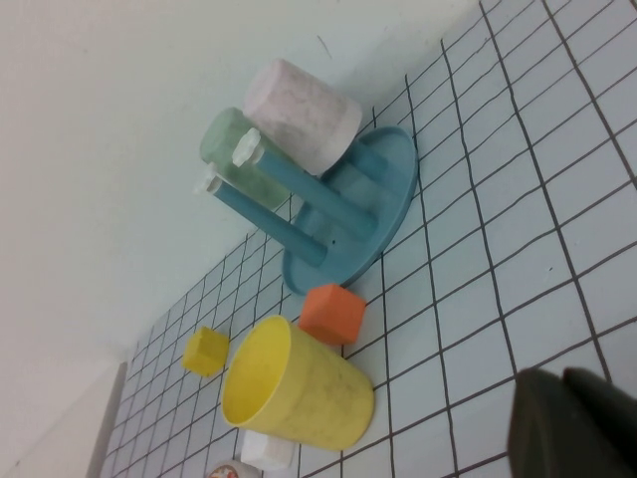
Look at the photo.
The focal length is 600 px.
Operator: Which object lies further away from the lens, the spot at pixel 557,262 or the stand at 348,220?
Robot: the stand at 348,220
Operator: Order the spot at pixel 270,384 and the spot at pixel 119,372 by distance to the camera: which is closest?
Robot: the spot at pixel 270,384
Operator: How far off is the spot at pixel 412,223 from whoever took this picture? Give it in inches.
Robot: about 17.0 inches
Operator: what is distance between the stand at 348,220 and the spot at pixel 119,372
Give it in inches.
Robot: about 19.8 inches
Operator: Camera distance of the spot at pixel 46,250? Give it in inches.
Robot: about 28.2 inches
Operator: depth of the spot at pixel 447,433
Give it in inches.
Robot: about 12.5 inches
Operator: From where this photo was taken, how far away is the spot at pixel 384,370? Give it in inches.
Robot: about 15.0 inches
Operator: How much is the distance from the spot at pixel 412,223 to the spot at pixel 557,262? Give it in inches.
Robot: about 5.2 inches
